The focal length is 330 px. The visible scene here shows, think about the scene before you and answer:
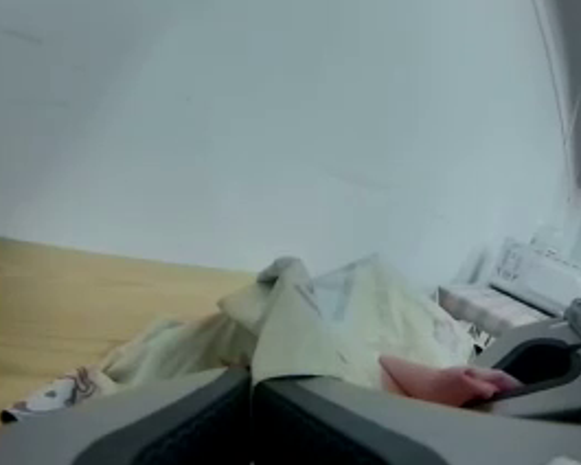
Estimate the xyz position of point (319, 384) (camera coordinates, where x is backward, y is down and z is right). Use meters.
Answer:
(-0.101, 0.048, 0.010)

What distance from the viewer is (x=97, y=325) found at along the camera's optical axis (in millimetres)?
277

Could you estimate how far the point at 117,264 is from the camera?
41.7cm

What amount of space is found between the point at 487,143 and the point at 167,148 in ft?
3.932

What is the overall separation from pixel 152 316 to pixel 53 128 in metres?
0.261

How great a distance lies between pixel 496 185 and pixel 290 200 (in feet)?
3.930

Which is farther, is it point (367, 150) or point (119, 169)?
point (367, 150)

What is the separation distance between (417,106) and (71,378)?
867mm

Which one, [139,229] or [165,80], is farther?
[139,229]

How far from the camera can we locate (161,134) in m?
0.426

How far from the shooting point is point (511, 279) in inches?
53.23

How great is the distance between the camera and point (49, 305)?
0.265m

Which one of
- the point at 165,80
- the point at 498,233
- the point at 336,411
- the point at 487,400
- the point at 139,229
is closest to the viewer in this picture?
the point at 336,411

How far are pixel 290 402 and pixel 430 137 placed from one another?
92.5 centimetres

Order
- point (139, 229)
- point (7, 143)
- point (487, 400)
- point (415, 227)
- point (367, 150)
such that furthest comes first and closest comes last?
point (415, 227) > point (367, 150) > point (139, 229) > point (7, 143) > point (487, 400)

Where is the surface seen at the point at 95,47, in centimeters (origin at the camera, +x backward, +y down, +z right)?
(-32.7, -22.8, -23.7)

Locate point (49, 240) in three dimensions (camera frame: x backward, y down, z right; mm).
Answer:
(-374, 16, -320)

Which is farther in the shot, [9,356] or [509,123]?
[509,123]

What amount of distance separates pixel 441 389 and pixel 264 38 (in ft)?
1.663

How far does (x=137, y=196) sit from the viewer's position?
43.6cm

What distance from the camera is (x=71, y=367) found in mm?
214

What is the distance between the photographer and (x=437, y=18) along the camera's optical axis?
73.3 centimetres

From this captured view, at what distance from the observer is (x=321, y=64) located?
1.826ft
